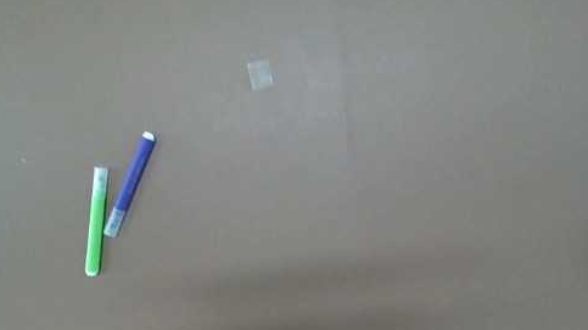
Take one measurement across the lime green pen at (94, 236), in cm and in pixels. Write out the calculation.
Physical span ≈ 13.0 cm
Edge pixels: (91, 276), (101, 166)
Span in the image = √((101 − 91)² + (276 − 166)²) = 110 px
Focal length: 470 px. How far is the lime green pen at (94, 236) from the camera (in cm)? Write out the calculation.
Depth = focal length × physical span ÷ span in the image = 470 × 13.0 ÷ 110 = 55.5 cm
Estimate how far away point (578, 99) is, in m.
0.499
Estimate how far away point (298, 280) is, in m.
0.550
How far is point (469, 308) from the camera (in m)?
0.544
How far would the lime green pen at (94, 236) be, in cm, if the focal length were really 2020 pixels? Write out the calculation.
Depth = focal length × physical span ÷ span in the image = 2020 × 13.0 ÷ 110 = 238.7 cm
